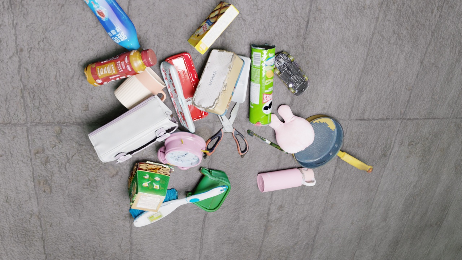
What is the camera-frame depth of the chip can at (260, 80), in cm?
97.6
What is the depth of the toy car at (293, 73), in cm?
100.8
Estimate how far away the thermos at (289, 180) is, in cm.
115.6
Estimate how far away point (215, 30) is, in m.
0.84
